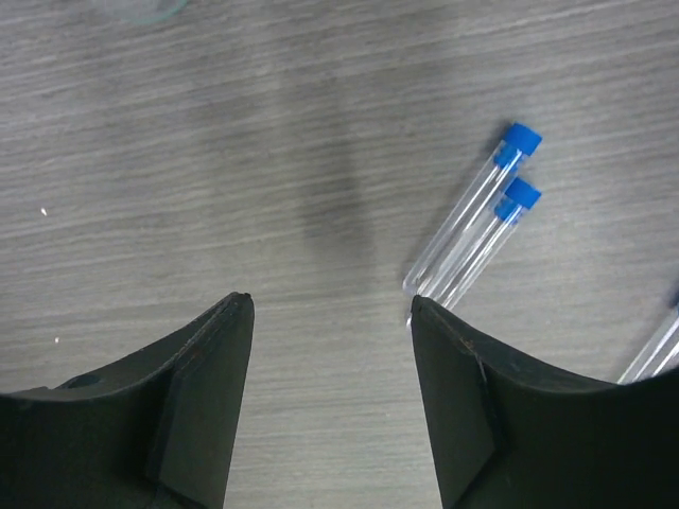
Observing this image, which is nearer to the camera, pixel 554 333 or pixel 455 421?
pixel 455 421

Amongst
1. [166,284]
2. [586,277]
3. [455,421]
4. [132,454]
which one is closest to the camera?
[132,454]

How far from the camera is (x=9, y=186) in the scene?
19.6 cm

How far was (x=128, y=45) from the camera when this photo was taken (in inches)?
6.64

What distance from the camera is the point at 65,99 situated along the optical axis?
0.587 ft

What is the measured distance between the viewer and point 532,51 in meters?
0.156

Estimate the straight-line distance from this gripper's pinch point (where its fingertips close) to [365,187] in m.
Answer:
0.059

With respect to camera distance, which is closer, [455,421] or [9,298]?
[455,421]

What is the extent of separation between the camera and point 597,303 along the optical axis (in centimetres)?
18.8

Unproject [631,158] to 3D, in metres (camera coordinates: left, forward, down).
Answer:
(-0.117, 0.165, -0.039)

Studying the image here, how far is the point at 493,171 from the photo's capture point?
17.0 cm

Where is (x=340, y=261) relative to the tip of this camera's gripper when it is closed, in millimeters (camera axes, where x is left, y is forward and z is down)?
(-3, 43, -16)

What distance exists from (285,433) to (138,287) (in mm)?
112

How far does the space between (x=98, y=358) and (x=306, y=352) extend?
4.59 inches

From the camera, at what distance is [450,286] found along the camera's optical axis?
0.191 m

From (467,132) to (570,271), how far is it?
78mm

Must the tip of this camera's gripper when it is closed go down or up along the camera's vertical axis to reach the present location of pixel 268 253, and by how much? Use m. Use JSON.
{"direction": "up", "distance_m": 0.020}

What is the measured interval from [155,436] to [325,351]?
0.469 feet

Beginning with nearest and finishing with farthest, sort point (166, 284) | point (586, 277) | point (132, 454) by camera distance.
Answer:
point (132, 454) < point (586, 277) < point (166, 284)

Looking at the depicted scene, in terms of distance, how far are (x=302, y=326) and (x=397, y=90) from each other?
0.381 feet

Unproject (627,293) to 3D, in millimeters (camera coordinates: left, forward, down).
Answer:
(-128, 185, 16)

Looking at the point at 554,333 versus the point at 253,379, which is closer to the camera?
the point at 554,333

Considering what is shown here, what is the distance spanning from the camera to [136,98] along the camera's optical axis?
0.577 feet

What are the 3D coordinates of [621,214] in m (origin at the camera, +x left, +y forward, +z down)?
(-0.118, 0.173, -0.018)

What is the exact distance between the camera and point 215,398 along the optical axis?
0.347ft

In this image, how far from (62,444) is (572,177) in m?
0.185

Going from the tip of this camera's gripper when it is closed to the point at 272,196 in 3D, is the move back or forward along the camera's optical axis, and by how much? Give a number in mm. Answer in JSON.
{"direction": "forward", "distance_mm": 36}
